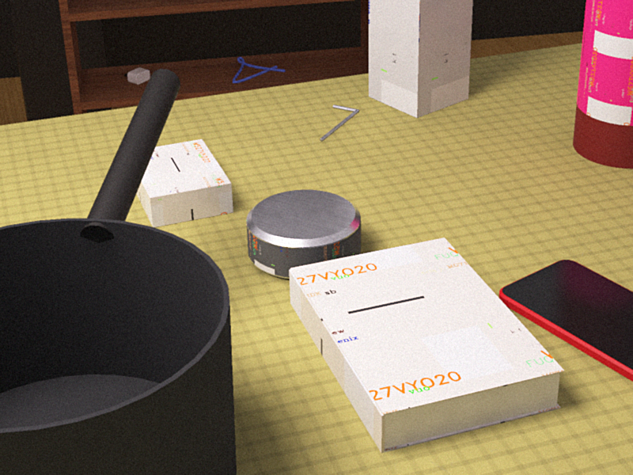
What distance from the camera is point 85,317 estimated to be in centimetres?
72.4

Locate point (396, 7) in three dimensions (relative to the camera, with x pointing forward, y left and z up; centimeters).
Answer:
(106.1, -7.3, 21.0)

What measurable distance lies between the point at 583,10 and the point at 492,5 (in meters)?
0.301

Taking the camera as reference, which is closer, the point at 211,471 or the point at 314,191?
the point at 211,471

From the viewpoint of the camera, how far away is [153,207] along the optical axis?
0.909m

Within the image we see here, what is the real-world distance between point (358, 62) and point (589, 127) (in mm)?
1500

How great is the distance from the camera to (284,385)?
73.7 centimetres

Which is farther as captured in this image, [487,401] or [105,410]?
[487,401]

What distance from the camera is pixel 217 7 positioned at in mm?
2260

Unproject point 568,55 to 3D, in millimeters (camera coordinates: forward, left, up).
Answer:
(1223, -265, 192)

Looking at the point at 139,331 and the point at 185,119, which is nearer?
the point at 139,331

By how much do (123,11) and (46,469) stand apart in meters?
1.799

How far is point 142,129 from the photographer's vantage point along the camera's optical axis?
76.4 cm

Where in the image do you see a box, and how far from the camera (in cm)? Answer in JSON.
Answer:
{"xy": [184, 185], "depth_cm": 91.9}

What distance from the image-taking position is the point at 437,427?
2.251ft

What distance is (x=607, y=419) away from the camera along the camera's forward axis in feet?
2.296

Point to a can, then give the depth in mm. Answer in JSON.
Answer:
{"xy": [301, 230], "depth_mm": 838}

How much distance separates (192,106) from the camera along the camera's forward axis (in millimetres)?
1127

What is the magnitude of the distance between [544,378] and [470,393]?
50 mm
